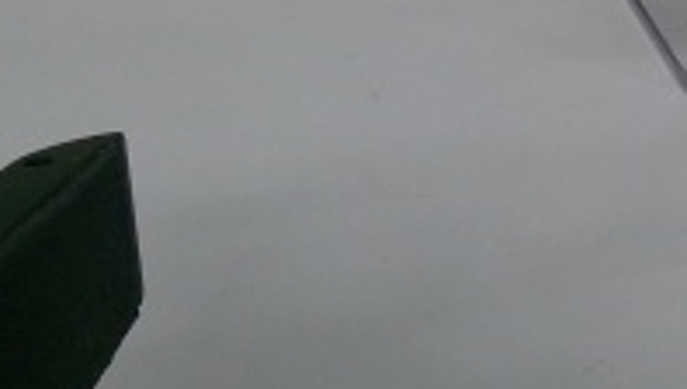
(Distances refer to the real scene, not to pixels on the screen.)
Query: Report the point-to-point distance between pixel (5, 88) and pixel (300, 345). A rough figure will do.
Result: approximately 0.08 metres
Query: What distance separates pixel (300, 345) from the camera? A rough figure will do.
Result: approximately 0.15 metres
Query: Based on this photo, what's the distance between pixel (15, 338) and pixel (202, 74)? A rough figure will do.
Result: approximately 0.11 metres
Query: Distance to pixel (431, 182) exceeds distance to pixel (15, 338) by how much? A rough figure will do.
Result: approximately 0.09 metres
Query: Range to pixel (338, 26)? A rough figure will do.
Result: approximately 0.19 metres
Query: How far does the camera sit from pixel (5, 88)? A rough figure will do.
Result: approximately 0.16 metres
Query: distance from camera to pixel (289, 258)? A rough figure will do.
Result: approximately 0.15 metres
